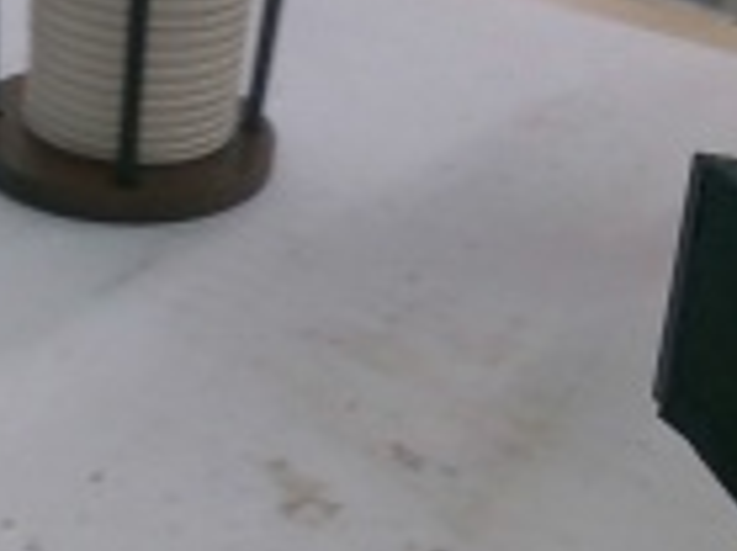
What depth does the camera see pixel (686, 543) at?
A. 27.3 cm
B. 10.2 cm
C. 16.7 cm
A
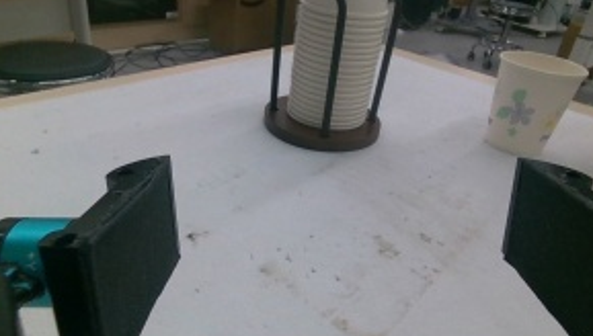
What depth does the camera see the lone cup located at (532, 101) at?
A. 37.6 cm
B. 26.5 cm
A
